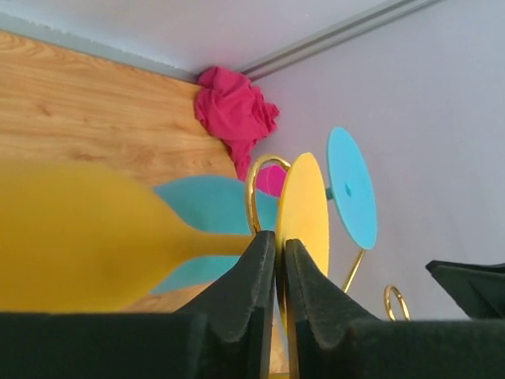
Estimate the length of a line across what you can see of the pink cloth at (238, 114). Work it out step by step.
Actual size ~ 16.5 cm
Opposite edges: (206, 70), (257, 141)
Apparent size = sqrt((257 - 206)**2 + (141 - 70)**2) = 87 px
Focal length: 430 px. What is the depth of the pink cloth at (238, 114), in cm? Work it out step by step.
Depth = focal length * actual size / apparent size = 430 * 16.5 / 87 = 81.6 cm
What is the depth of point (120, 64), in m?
0.624
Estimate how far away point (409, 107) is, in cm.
76.7
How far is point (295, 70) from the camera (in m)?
0.853
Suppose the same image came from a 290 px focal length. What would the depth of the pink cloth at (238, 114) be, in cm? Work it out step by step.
Depth = focal length * actual size / apparent size = 290 * 16.5 / 87 = 55.0 cm
